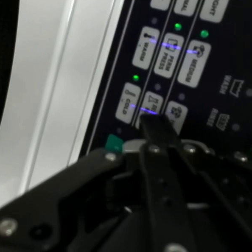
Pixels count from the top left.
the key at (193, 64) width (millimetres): 11
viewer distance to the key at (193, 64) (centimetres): 16.2
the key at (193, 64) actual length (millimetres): 24
